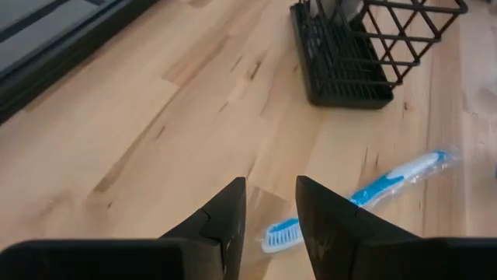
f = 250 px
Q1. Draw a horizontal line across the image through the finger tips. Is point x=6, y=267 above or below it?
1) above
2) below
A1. 2

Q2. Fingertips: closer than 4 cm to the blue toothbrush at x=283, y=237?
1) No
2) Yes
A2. 1

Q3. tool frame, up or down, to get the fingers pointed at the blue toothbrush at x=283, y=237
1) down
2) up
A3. 1

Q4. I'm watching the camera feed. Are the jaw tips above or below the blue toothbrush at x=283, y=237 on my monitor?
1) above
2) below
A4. 1

